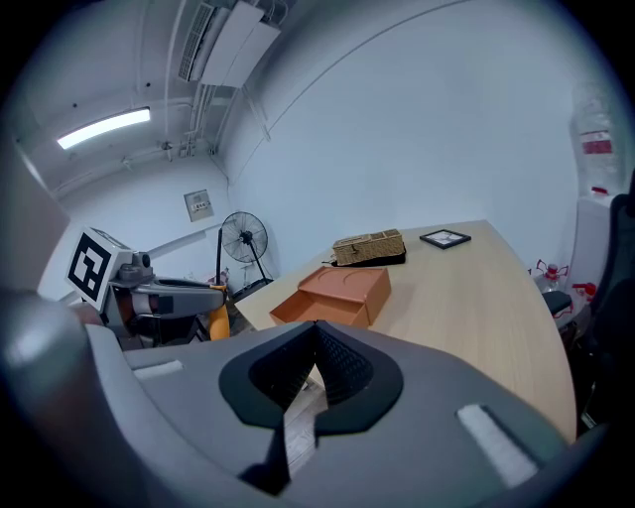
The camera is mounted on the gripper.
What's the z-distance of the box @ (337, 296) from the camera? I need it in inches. 14 inches.
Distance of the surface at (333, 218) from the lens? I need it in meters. 1.30 meters.
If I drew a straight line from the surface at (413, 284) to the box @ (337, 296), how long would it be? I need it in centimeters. 23 centimeters.
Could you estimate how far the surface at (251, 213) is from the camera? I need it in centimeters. 237 centimeters.
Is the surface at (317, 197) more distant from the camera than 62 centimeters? Yep.
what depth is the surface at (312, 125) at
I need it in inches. 42 inches.
